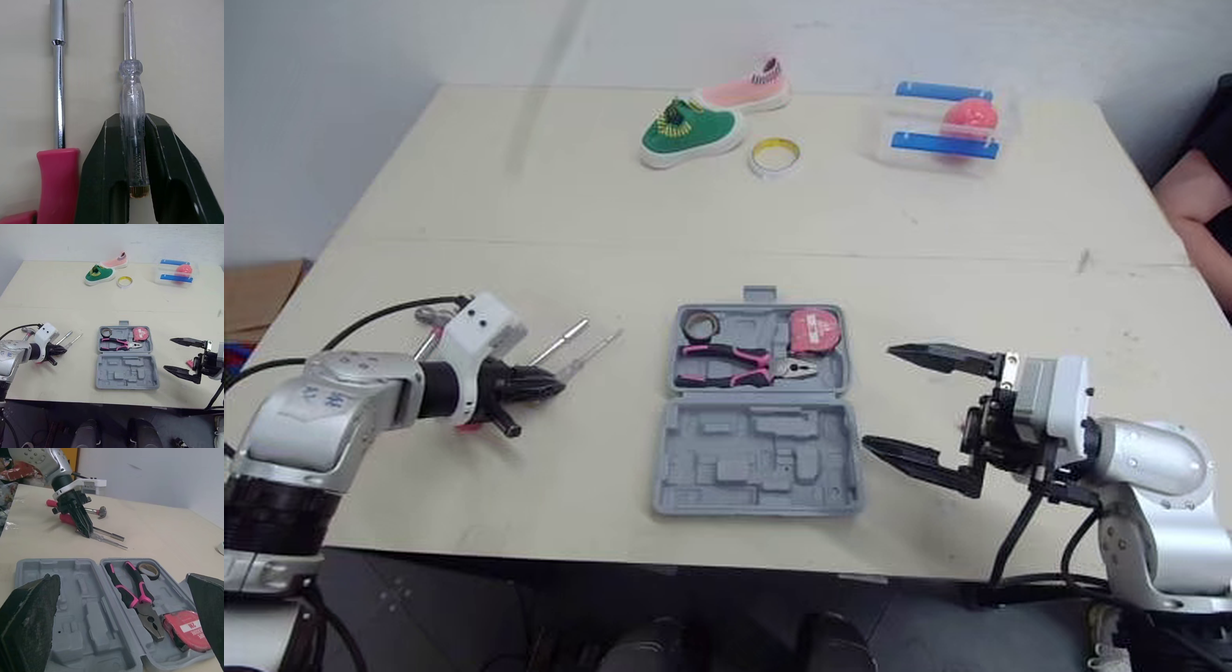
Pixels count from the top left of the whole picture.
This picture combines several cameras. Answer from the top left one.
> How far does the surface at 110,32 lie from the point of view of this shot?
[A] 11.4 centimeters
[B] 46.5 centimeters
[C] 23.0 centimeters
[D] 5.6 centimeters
A
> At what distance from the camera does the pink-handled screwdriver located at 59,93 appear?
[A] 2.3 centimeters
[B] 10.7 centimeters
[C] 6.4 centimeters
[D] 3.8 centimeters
B
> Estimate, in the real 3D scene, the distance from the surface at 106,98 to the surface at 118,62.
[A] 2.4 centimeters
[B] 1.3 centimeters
A
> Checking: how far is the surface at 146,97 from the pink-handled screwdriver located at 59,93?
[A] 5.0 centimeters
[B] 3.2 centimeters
A
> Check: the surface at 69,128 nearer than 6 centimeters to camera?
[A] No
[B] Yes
A
